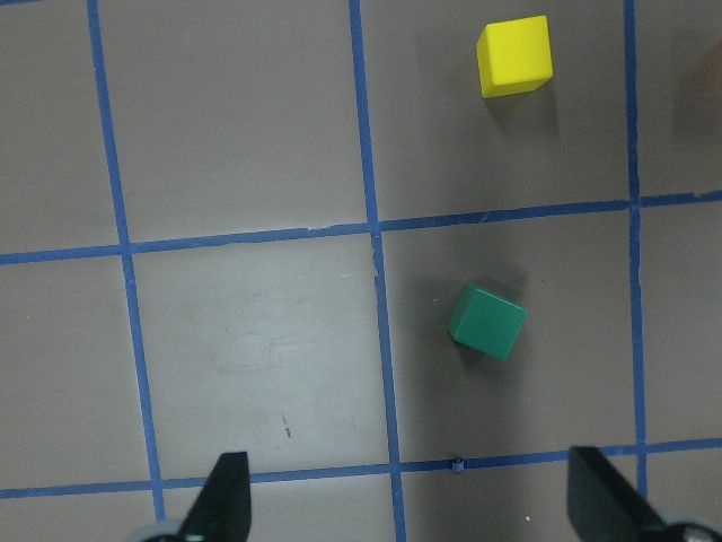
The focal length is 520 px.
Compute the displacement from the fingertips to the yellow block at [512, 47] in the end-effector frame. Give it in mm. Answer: 106 mm right, 209 mm up, 290 mm forward
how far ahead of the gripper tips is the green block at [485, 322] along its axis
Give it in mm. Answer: 288 mm
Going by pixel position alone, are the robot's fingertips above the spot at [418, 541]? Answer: yes
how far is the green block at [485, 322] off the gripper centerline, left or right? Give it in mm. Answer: 89 mm right
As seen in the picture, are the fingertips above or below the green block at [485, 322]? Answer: below
